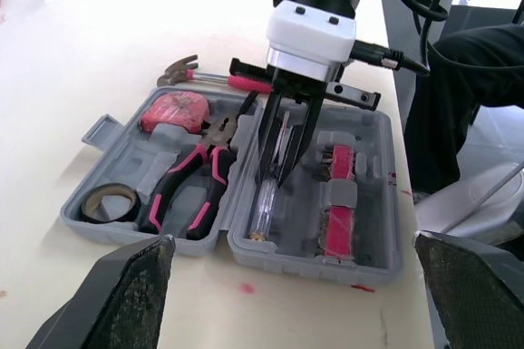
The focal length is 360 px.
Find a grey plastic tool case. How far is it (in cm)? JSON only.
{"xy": [136, 158], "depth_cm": 30.7}
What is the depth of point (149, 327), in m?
0.081
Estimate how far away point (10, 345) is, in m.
0.208
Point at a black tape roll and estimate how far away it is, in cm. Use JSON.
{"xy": [92, 202], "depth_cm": 26.4}
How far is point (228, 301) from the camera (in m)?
0.226
